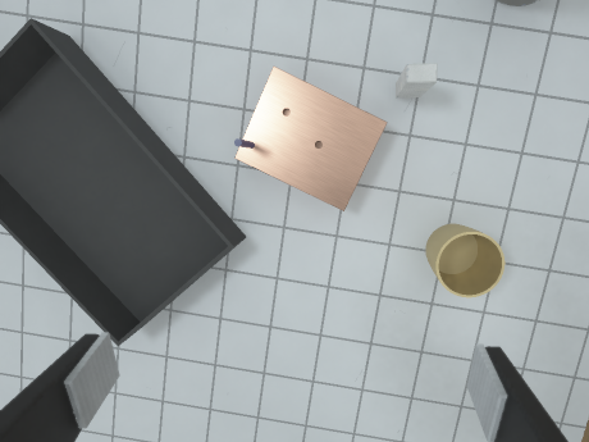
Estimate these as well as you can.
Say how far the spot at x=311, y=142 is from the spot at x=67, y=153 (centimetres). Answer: Roughly 22.5 cm.
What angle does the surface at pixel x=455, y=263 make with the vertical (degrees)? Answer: Roughly 90 deg.
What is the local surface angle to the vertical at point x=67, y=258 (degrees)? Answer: Roughly 0 deg.
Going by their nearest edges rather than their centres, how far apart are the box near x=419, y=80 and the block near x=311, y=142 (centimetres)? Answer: Roughly 2.5 cm.
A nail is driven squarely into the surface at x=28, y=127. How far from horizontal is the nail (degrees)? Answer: Roughly 90 deg.
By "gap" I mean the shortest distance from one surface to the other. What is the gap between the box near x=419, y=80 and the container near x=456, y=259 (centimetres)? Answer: Roughly 10.9 cm.
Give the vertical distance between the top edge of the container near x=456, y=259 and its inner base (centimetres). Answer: Roughly 5.6 cm.
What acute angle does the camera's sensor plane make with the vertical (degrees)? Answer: Roughly 80 deg.
